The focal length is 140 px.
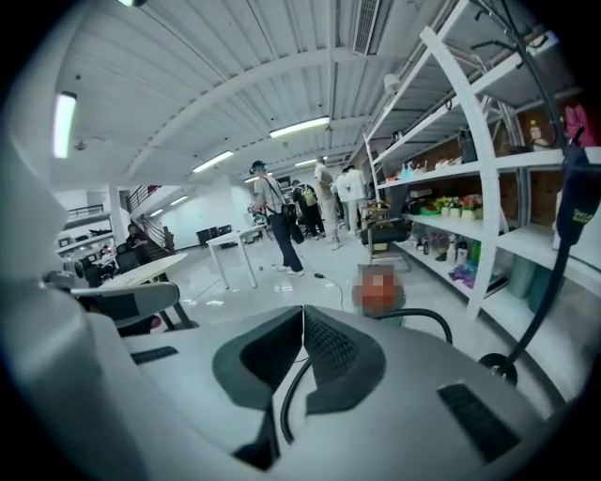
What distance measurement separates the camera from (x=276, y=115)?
95.47 inches

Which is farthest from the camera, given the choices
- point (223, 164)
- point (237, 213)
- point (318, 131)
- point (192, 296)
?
point (237, 213)

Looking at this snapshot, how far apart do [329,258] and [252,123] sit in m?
3.239

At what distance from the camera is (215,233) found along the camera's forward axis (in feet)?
18.354

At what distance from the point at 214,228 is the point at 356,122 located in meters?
6.408

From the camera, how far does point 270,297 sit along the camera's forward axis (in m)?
1.585

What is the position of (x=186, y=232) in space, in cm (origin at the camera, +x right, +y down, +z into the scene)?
(-562.8, -18.6, 578.1)

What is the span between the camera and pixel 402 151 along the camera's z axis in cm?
155.3

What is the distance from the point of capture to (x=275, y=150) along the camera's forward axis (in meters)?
4.290

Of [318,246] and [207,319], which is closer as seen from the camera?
[207,319]

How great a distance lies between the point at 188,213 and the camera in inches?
218.25

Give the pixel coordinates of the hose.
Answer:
[434, 315]

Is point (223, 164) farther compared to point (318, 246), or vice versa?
point (223, 164)

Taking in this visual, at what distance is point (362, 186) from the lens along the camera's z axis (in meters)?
3.047

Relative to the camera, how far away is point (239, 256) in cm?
373.9

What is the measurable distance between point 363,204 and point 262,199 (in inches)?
96.75

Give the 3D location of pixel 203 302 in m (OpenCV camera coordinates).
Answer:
(-1.385, 0.935, 1.645)

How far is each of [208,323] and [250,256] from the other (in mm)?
2513
